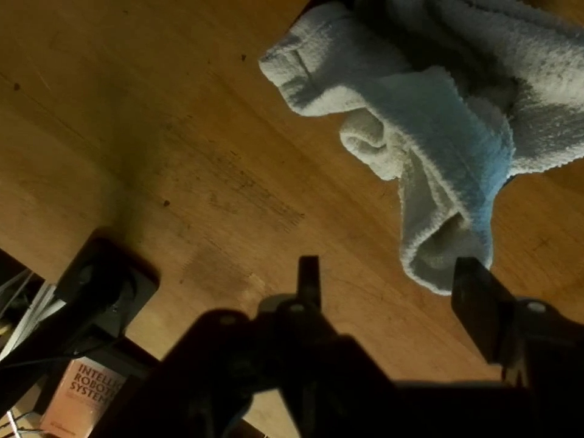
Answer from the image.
depth at the rumpled towel at pixel (438, 116): 16.9 cm.
range the rumpled towel at pixel (438, 116) to the spot at (321, 103): 5.7 cm.
the spot at (353, 66)-the spot at (280, 255) closer to camera: The spot at (353, 66).
the spot at (542, 40) distance from lens: 18.6 cm.
